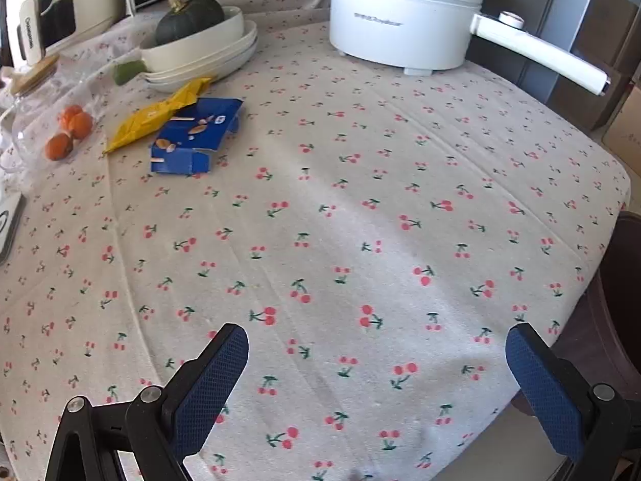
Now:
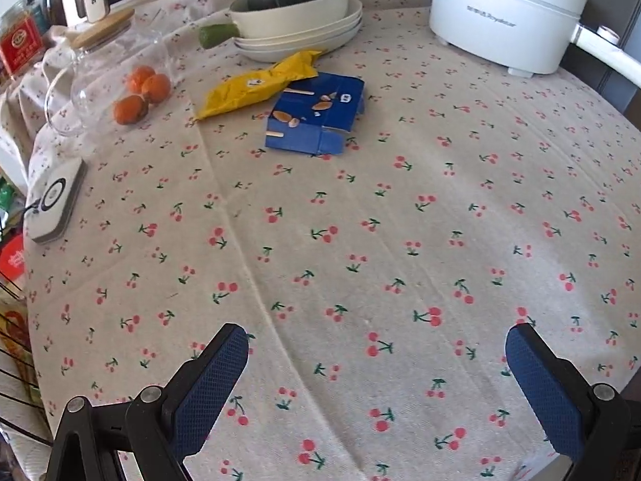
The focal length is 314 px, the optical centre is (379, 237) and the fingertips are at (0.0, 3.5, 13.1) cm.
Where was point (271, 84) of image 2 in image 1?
[159, 115]
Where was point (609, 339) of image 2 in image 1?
[479, 336]
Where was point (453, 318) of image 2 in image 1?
[288, 318]
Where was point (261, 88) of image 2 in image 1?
[152, 119]
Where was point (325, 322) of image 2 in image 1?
[176, 322]
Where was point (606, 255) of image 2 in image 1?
[483, 244]
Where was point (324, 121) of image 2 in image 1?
[195, 143]
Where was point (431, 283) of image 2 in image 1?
[269, 284]
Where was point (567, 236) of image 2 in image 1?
[430, 227]
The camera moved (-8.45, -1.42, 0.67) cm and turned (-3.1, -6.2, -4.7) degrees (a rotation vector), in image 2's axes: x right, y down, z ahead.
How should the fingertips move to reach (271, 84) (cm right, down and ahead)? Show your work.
Same point in image 1: (159, 115)
Lens distortion: too large to triangulate
Estimated depth ~ 25.0 cm
Right of the camera ~ -9.9 cm
Down from the camera ~ -13.9 cm
From the fingertips = (right, down, depth) - fingertips = (-9.9, -13.9, 25.0) - (0.0, 3.5, 13.1) = (-9.9, -17.4, 11.9) cm
Is that point where the fingertips would close? no
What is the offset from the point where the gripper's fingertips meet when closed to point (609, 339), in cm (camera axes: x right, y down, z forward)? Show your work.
Same point in image 1: (479, 336)
Lens distortion: too large to triangulate
Estimated depth ~ 16.7 cm
Right of the camera ~ 16.1 cm
Down from the camera ~ 7.1 cm
From the fingertips = (right, down, depth) - fingertips = (16.1, 7.1, 16.7) - (0.0, 3.5, 13.1) = (16.1, 3.6, 3.6) cm
Is that point where the fingertips would close? no
